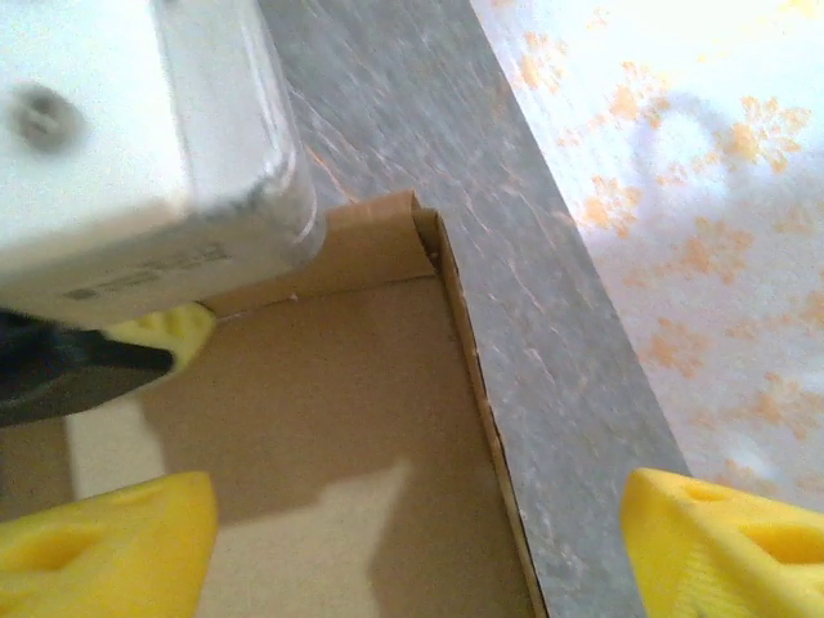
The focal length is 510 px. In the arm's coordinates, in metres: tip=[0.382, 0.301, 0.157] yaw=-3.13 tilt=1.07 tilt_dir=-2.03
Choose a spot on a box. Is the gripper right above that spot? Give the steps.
Box: at (332, 412)
Going straight down, the gripper lands at: (186, 518)
Offset right in the image ≈ 0.020 m
Offset up in the image ≈ 0.031 m
Image right, in the arm's axes = (cos(yaw), sin(yaw)) = (cos(-3.13), sin(-3.13)) = (-1.000, -0.012)
Image up, in the arm's axes = (-sin(yaw), cos(yaw)) = (0.012, -1.000)
Move = offset right * image right + offset up * image up = 0.020 * (-1.000, -0.012) + 0.031 * (0.012, -1.000) = (-0.020, -0.031) m
New position = tip + move = (0.382, 0.301) + (-0.020, -0.031) = (0.362, 0.270) m
Distance to move = sqrt((-0.020)^2 + (-0.031)^2) = 0.037 m
Lined up (within 0.02 m)? 0.037 >= 0.02, so no
